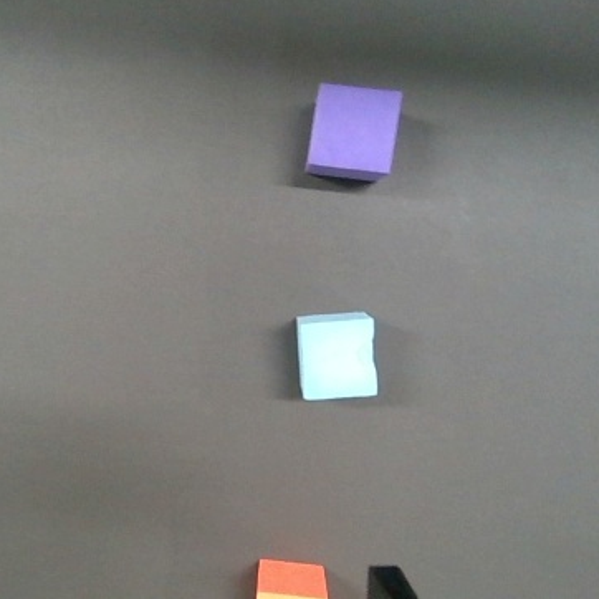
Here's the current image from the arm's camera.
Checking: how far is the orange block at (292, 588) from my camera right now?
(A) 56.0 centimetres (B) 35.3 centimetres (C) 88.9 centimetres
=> A
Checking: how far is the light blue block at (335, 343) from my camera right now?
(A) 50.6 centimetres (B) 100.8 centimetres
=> A
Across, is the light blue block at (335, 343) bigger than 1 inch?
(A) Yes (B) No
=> A
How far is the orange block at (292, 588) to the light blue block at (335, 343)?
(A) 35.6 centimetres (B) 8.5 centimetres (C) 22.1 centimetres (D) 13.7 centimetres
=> C
